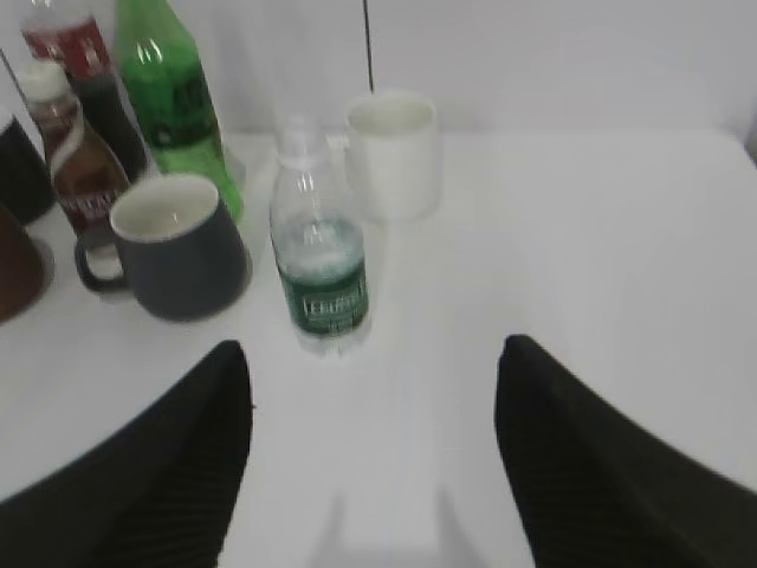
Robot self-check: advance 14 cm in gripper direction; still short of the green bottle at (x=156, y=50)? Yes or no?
Yes.
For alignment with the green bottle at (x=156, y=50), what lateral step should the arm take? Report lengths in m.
Left 0.150 m.
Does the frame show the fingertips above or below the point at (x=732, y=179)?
Below.
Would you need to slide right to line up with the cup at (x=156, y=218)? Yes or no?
No.
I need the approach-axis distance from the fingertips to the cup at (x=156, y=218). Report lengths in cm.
32.7 cm.
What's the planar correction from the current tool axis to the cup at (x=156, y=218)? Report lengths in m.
Left 0.162 m, then down 0.081 m.
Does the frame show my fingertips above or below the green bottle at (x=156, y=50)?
Below.
